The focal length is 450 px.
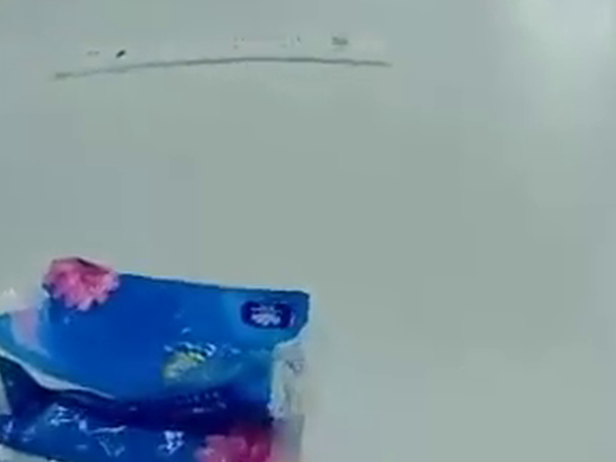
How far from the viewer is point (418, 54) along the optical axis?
372mm

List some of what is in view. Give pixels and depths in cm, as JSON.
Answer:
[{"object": "tissue pack", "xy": [146, 371], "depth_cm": 16.2}]

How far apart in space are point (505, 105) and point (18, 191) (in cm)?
36.3

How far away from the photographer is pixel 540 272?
221mm

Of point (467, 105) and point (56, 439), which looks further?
point (467, 105)

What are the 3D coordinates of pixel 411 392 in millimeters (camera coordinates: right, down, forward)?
(46, 65, 178)

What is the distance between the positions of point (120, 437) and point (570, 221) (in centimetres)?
26.8

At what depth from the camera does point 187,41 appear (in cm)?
38.7

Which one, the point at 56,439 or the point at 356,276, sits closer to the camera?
the point at 56,439

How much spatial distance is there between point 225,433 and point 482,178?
209mm

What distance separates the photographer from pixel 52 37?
0.430 meters

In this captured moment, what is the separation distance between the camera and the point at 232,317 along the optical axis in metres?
0.191

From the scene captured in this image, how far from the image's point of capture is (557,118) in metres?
0.321

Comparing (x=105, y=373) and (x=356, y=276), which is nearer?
(x=105, y=373)

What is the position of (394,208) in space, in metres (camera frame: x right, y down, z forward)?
(0.048, -0.012, 0.246)

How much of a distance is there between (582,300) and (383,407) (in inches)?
5.10

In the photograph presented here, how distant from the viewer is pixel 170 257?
0.220m

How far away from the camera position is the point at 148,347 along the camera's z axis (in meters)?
0.175
